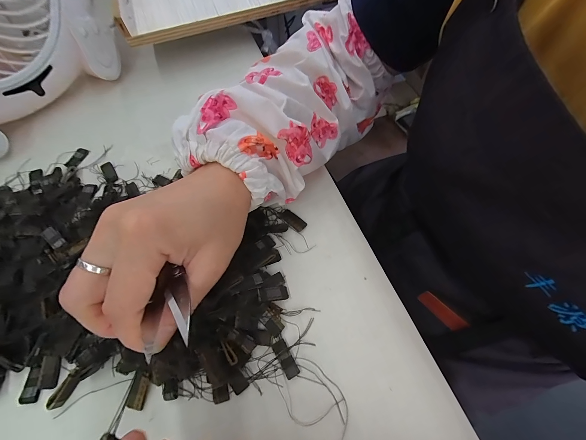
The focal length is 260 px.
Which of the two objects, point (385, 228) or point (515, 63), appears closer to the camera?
point (515, 63)

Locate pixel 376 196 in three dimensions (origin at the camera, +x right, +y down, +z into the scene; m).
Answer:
(0.138, -0.038, 0.430)

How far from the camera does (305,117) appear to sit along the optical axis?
0.20 metres

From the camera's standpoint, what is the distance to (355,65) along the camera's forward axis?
0.23 m

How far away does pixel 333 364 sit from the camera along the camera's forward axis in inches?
6.91

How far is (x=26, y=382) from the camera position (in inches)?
6.82

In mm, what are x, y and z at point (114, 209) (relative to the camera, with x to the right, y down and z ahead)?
(-91, -5, 133)

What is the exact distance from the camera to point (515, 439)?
302mm

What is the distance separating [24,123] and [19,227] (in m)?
0.15

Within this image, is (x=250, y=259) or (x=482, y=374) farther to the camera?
(x=482, y=374)

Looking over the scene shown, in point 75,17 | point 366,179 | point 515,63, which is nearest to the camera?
point 515,63

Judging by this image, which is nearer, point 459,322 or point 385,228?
point 459,322

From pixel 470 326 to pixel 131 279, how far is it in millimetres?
341

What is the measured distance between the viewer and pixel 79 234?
210mm

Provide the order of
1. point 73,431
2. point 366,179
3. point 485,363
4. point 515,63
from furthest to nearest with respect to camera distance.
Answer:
point 366,179 > point 485,363 > point 73,431 > point 515,63

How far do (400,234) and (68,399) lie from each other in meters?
0.35

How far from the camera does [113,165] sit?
259 mm

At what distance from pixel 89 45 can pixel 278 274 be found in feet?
1.05

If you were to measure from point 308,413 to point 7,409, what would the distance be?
0.20 metres

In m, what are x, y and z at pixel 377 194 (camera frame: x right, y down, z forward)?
(0.140, -0.042, 0.432)

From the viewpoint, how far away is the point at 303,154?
17.4cm

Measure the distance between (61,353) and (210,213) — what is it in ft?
0.48

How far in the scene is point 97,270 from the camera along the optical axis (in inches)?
5.01
